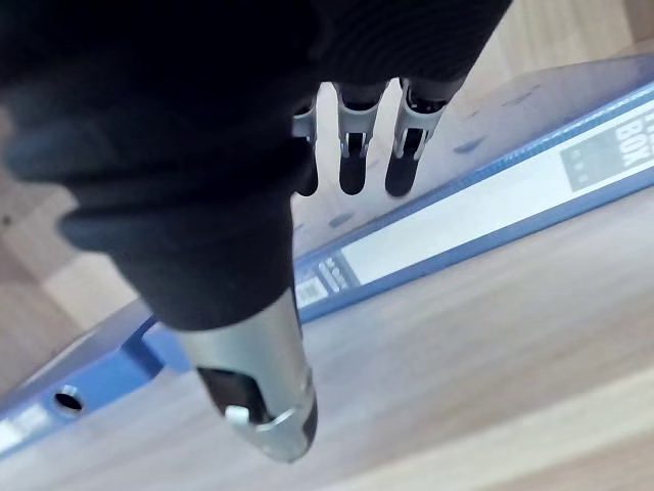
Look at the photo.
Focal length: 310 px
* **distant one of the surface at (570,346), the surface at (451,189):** surface at (451,189)
